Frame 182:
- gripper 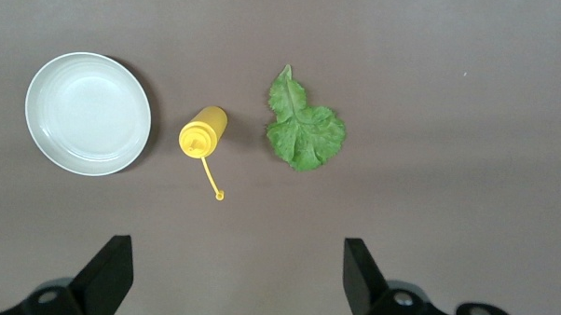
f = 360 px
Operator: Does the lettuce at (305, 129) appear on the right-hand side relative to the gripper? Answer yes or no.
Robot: Yes
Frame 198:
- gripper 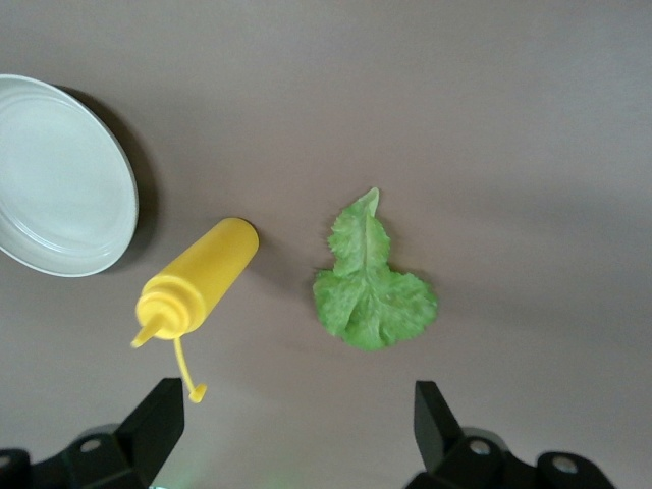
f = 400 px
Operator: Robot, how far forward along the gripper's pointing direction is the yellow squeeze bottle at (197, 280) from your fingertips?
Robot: Approx. 119 mm
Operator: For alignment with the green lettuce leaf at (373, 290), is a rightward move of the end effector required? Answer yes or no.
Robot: Yes
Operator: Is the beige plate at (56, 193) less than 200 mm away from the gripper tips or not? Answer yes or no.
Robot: No
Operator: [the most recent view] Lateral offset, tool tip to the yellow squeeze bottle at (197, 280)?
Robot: 81 mm to the left
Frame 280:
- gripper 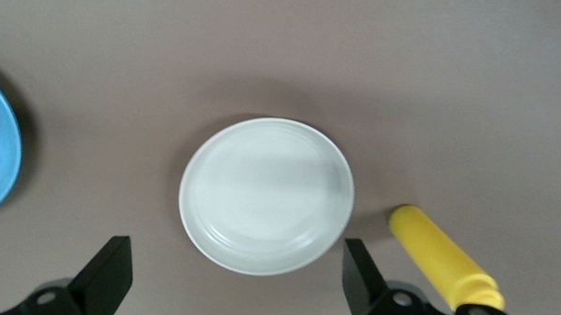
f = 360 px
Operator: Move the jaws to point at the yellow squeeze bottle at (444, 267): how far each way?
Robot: 192 mm to the right / 116 mm down
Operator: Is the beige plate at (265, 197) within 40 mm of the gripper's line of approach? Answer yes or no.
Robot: No
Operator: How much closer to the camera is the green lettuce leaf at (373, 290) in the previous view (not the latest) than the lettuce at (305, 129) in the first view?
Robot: 185 mm
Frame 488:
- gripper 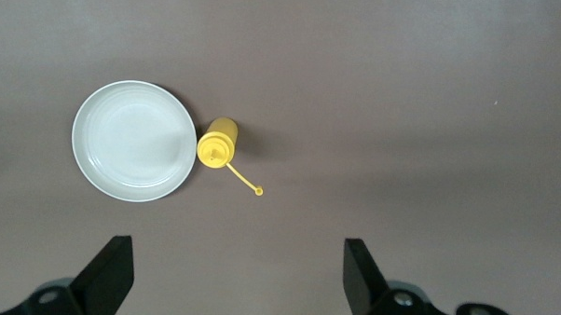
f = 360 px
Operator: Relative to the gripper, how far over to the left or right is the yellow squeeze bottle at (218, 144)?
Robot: 44 mm to the left
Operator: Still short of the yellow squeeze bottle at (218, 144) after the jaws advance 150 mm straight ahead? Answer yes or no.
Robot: Yes
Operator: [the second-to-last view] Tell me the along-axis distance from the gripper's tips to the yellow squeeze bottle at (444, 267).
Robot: Approx. 181 mm
